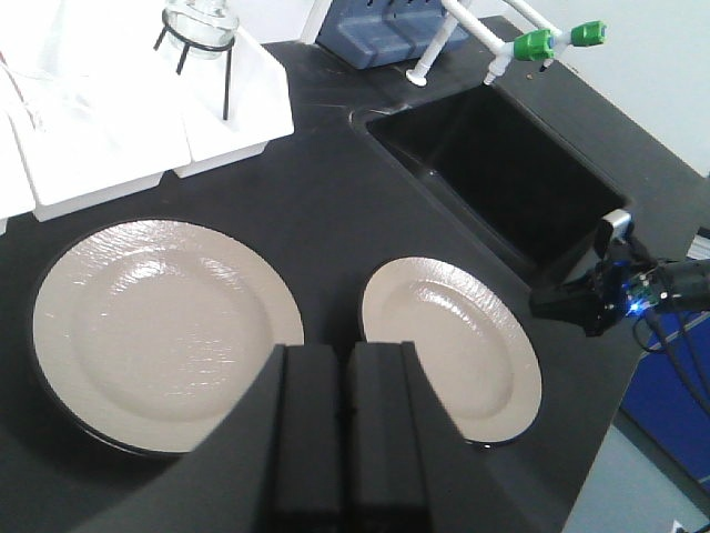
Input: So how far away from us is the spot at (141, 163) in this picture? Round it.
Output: 0.55 meters
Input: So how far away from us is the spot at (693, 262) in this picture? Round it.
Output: 0.57 meters
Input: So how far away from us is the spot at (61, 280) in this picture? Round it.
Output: 0.43 meters
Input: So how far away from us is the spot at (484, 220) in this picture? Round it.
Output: 1.18 meters
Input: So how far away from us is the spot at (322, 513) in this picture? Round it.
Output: 0.08 meters
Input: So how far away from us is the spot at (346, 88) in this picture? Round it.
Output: 0.94 meters
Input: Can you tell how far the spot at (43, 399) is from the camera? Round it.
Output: 0.43 meters
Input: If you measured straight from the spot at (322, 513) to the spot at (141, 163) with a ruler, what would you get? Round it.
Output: 0.53 meters
